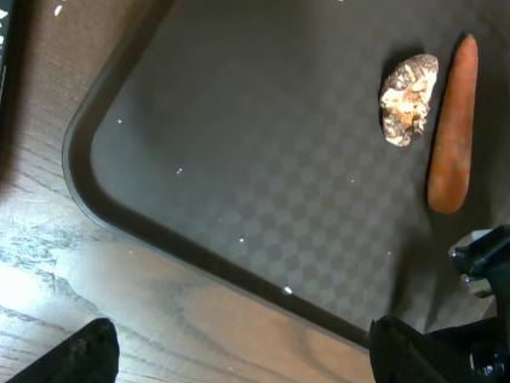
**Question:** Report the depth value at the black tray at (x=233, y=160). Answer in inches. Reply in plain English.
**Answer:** Seen from the camera, the black tray at (x=233, y=160) lies at a depth of 10.6 in.

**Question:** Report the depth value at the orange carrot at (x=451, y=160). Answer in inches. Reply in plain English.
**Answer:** Seen from the camera, the orange carrot at (x=451, y=160) lies at a depth of 12.4 in.

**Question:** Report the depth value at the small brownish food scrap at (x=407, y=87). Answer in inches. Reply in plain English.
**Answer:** Seen from the camera, the small brownish food scrap at (x=407, y=87) lies at a depth of 11.1 in.

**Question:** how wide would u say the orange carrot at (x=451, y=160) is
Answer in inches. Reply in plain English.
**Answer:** The width across the orange carrot at (x=451, y=160) works out to 1.1 in.

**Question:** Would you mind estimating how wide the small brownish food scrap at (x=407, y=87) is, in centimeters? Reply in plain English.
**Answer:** The small brownish food scrap at (x=407, y=87) is approximately 3.6 cm in width.

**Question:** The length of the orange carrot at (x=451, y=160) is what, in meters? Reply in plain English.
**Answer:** The longest measurement of the orange carrot at (x=451, y=160) is around 0.140 m.

